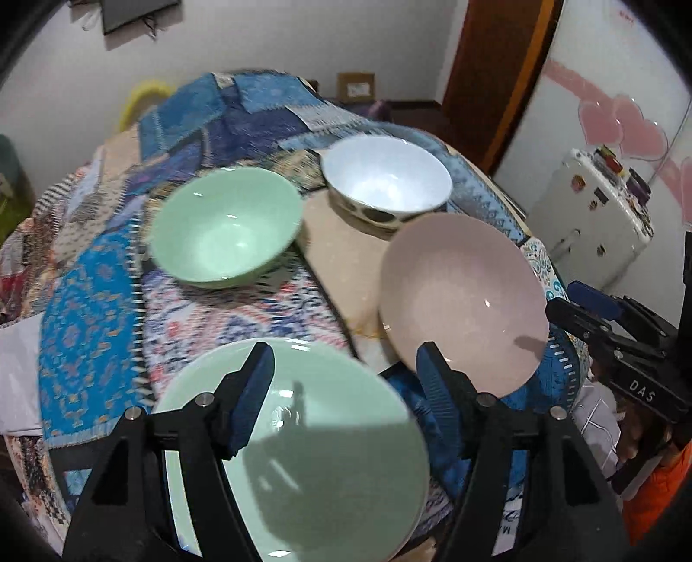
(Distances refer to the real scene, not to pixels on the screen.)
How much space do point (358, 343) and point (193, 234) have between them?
19.7cm

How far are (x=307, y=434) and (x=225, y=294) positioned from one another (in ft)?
0.437

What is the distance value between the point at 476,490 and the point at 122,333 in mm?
299

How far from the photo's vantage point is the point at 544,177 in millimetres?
898

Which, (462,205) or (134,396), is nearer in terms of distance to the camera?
(134,396)

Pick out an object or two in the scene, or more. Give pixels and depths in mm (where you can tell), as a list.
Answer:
- wide pink bowl (462,302): 232 mm
- patchwork cloth (86,328)
- green bowl (225,229): 259 mm
- white bowl (385,181): 318 mm
- bare tan strip (341,242): 257 mm
- pale green plate (311,467): 146 mm

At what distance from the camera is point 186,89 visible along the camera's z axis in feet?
1.563

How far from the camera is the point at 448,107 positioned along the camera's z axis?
69.25 inches

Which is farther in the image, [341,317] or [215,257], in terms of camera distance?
[215,257]

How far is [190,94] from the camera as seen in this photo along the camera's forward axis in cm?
47.6

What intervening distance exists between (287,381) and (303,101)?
63.2 centimetres

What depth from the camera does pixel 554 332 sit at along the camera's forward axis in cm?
22.1

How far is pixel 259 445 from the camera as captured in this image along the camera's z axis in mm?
151

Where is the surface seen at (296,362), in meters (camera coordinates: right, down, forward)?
(-0.035, 0.056, 0.172)

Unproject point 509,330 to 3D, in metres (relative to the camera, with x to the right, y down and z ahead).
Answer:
(0.145, 0.046, 0.204)

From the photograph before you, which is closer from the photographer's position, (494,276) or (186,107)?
(494,276)

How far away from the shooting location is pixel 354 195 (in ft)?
0.983

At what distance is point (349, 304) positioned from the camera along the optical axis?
0.704 ft
